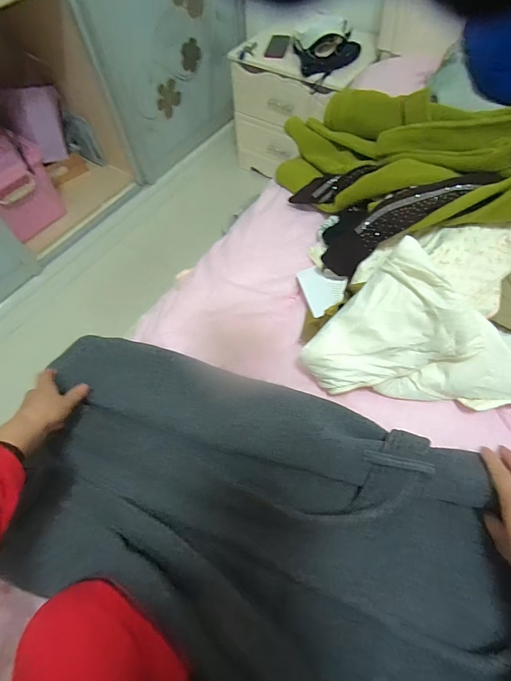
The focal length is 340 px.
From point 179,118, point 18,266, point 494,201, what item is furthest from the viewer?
point 179,118

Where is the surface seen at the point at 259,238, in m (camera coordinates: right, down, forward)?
(0.009, -0.218, 0.738)

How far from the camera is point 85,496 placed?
0.486 metres

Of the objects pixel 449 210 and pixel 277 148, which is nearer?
pixel 449 210

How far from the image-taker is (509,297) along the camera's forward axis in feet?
1.696

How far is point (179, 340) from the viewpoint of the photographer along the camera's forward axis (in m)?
0.628

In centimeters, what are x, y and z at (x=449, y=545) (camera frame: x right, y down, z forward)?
(22.8, 24.2, 40.5)

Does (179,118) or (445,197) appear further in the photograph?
(179,118)

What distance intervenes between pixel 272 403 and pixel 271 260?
0.328 meters

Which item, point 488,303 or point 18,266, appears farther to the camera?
point 18,266

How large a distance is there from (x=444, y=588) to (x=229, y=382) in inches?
14.39

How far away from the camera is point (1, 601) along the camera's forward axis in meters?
0.437

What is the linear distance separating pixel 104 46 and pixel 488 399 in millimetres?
1397

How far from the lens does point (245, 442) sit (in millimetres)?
497

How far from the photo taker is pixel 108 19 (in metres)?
1.036

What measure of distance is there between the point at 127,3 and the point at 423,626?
1.598 meters

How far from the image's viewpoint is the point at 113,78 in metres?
1.137

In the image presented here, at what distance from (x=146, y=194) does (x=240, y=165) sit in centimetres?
46.4

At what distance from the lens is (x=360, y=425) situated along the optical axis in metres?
0.471

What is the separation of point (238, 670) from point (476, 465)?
1.119ft

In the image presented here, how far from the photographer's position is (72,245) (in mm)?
1345

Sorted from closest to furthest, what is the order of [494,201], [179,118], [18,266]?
1. [494,201]
2. [18,266]
3. [179,118]

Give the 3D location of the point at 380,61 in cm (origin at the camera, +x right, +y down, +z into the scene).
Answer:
(43.1, -95.8, 118.1)
